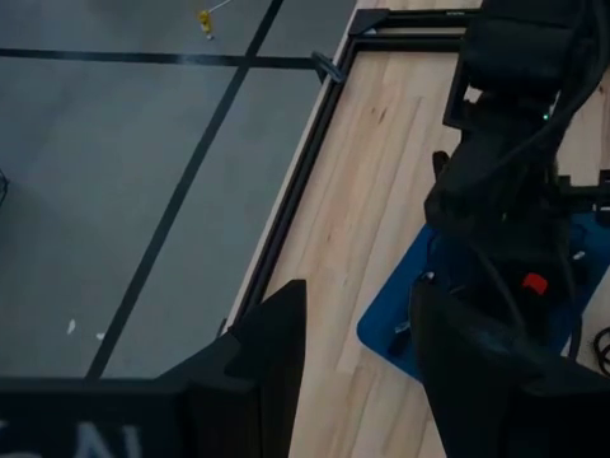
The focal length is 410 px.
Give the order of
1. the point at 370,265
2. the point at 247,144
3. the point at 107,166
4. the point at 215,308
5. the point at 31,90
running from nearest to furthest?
the point at 370,265 → the point at 215,308 → the point at 247,144 → the point at 107,166 → the point at 31,90

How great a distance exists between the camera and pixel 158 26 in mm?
2691

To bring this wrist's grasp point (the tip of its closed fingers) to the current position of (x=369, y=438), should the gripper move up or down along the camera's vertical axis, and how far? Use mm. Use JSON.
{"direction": "down", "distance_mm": 221}

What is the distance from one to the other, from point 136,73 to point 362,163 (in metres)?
2.348

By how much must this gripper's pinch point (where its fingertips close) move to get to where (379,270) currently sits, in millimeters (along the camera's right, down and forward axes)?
(84, 35, 436)

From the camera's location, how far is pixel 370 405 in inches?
18.89

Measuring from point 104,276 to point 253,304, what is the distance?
1570mm

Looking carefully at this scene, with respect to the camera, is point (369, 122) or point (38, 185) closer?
point (369, 122)

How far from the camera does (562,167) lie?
0.517 meters

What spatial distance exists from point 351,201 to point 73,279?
1.803 m

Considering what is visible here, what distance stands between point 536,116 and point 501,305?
0.232 m

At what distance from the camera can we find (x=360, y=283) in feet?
1.796

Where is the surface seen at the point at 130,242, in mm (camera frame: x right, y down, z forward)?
(-804, 62, 1943)

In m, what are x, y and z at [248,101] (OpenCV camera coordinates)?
(-0.281, -0.642, 2.093)

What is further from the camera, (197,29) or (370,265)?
(197,29)

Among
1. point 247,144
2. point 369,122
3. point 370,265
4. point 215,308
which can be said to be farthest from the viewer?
point 247,144

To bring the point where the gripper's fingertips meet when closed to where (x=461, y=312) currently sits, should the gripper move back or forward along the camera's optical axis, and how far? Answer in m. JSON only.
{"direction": "back", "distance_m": 0.025}

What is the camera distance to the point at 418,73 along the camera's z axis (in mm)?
664

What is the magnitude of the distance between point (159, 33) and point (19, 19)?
5.025 ft

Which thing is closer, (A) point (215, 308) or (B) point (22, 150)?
(A) point (215, 308)

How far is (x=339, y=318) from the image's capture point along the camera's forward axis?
0.537 meters

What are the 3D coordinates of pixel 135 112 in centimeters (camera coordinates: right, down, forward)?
(-94.7, -65.2, 236.1)

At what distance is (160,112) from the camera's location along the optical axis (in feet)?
7.496

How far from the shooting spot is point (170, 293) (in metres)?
1.741

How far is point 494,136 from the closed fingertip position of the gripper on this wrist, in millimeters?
228

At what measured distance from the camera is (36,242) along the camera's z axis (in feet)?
7.094

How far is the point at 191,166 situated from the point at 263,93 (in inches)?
20.05
